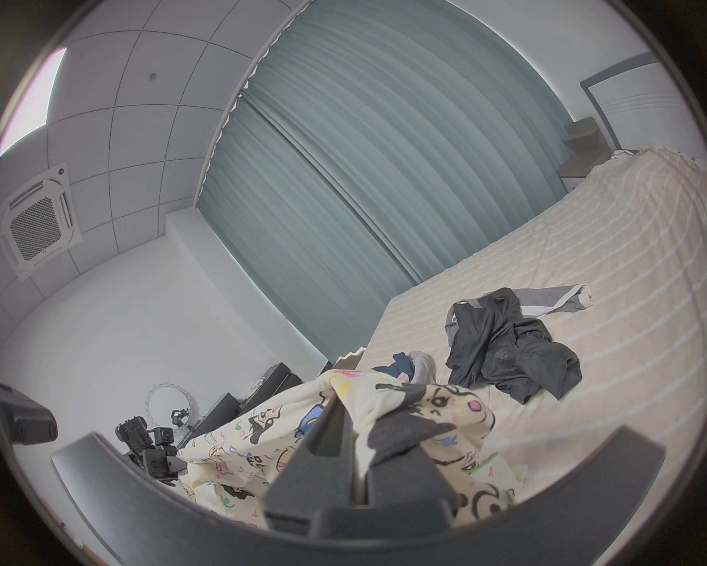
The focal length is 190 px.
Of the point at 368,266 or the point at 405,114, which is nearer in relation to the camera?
the point at 405,114

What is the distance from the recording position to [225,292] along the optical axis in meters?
1.974

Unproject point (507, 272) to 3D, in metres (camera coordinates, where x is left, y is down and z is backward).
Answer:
(-0.676, -0.046, -0.693)

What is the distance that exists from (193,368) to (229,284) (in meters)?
1.039

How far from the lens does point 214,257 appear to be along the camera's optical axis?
204.6cm

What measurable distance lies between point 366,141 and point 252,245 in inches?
63.66

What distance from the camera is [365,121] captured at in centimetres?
110.4

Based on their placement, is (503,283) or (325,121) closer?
(503,283)

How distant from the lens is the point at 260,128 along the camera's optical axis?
1347 mm

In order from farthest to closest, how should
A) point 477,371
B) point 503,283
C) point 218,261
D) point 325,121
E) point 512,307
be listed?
point 218,261, point 325,121, point 503,283, point 512,307, point 477,371

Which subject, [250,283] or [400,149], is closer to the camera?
[400,149]

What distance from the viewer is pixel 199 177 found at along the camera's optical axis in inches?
71.12

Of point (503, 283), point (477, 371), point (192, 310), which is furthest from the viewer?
point (192, 310)

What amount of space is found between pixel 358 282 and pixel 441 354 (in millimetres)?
1148

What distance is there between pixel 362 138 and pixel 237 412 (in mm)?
2583

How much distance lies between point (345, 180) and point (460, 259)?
1060 mm

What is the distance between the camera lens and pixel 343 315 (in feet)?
6.512

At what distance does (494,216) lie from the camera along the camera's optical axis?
1.087m

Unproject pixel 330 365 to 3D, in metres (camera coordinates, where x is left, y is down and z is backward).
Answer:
(0.311, 1.118, -2.451)

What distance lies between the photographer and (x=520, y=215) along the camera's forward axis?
100.7 centimetres

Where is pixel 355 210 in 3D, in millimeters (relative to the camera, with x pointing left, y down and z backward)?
(-19, -562, -1426)

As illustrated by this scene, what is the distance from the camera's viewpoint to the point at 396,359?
68.3 cm

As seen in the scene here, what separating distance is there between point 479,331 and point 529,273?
40.4 centimetres
